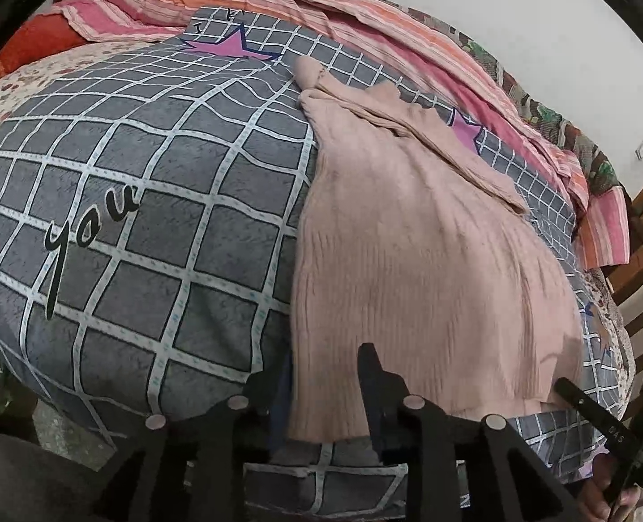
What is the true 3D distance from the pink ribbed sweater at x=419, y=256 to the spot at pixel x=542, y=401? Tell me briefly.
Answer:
~7.0 in
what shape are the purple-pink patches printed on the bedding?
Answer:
they're shaped like stars.
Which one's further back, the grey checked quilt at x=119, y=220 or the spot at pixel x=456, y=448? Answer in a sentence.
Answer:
The more distant is the grey checked quilt at x=119, y=220.
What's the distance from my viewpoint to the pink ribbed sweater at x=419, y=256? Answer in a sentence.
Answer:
It's roughly 6.0 in from the lens.
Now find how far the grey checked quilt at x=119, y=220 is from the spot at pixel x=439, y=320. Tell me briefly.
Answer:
Close to 6.9 in.
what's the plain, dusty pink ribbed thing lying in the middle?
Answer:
it's a piece of clothing that looks like a knit top.
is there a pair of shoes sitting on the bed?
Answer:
no, there aren't any shoes on the bed.
